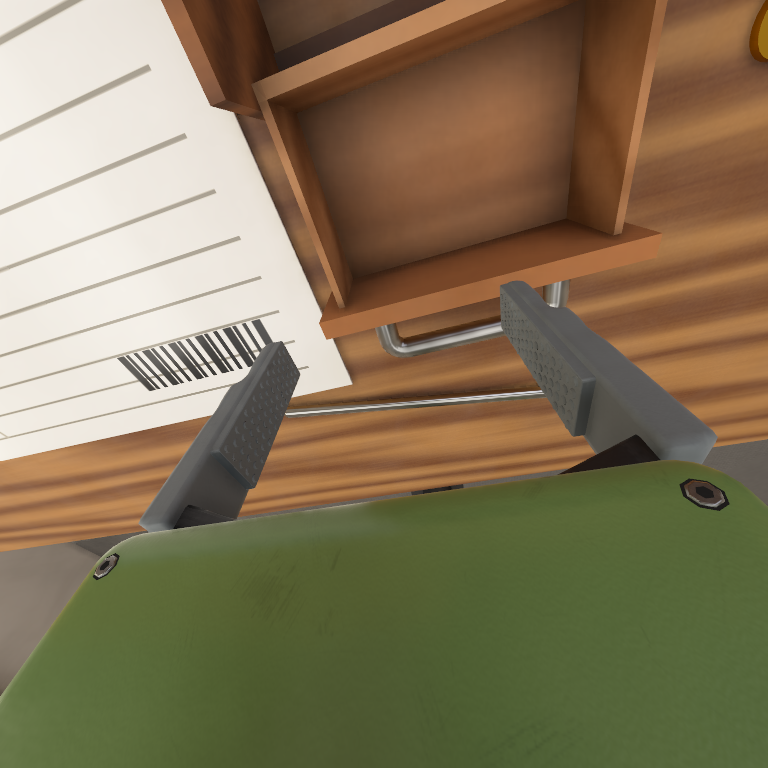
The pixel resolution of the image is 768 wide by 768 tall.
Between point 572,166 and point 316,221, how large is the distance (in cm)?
16.1

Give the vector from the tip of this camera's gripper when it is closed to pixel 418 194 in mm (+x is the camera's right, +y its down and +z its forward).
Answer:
(20, -100, 49)

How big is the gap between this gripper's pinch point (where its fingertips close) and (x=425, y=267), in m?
0.09

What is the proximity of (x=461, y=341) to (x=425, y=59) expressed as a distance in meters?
0.15

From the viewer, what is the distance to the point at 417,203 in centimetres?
19.6

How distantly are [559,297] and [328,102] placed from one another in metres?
0.18

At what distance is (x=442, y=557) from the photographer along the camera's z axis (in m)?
0.04

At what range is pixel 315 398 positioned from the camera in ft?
1.08

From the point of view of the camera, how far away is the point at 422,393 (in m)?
0.32

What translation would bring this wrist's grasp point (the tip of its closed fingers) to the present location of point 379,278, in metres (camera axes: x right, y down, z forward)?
(-0.006, -0.052, 0.069)

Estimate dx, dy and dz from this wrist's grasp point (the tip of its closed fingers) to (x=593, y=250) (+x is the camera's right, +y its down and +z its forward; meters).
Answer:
(0.107, -0.045, 0.009)

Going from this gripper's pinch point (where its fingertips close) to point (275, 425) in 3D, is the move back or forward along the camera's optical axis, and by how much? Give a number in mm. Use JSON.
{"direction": "back", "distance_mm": 19}

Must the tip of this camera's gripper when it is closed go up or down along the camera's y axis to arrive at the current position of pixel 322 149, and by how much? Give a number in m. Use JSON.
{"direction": "up", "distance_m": 0.119}

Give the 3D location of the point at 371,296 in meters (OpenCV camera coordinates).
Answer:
(-0.008, -0.056, 0.190)

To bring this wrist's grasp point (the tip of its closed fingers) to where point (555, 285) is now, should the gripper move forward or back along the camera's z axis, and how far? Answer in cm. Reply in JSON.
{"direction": "forward", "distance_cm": 4.6}

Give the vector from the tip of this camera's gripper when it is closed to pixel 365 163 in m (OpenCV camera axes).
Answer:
(-0.014, -0.113, 0.039)

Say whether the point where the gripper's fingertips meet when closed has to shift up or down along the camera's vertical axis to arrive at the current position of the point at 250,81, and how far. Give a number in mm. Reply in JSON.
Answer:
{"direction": "up", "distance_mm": 104}

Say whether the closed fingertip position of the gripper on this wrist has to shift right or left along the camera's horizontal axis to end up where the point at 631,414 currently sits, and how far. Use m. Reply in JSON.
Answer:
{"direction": "right", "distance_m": 0.050}

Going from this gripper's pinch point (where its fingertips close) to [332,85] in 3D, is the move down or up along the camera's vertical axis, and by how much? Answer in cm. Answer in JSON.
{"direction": "up", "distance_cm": 11.8}

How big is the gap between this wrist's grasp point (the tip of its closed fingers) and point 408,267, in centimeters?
9.4
